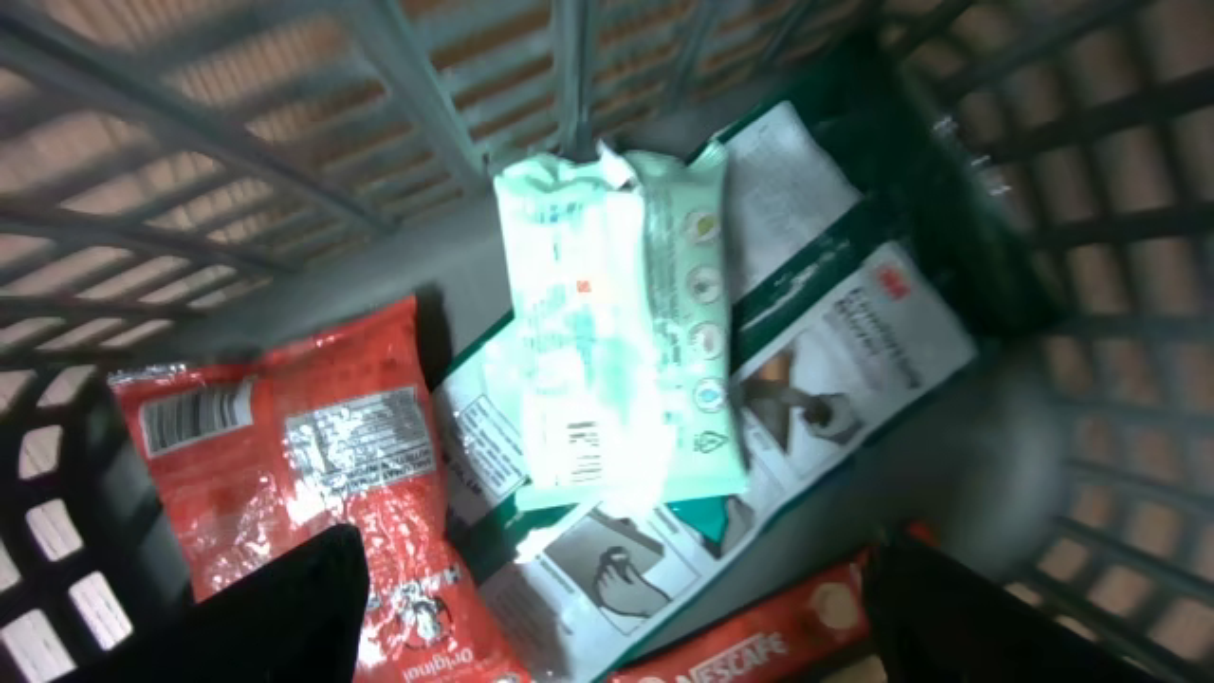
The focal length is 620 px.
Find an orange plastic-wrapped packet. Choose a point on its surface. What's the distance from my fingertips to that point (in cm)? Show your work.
Where the fingertips would meet: at (605, 559), depth: about 9.5 cm
Orange plastic-wrapped packet: at (285, 439), depth: about 19.8 cm
Forward = object depth - fingertip depth = 19.8 - 9.5 = 10.3 cm
Right of the fingertips: about -10.4 cm
Down from the fingertips: about -0.2 cm
Straight-line distance = sqrt(forward^2 + right^2 + down^2) = sqrt(10.3^2 + (-10.4)^2 + (-0.2)^2) = 14.6 cm
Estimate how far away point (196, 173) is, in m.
0.122
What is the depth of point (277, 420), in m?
0.198
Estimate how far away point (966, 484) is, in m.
0.255
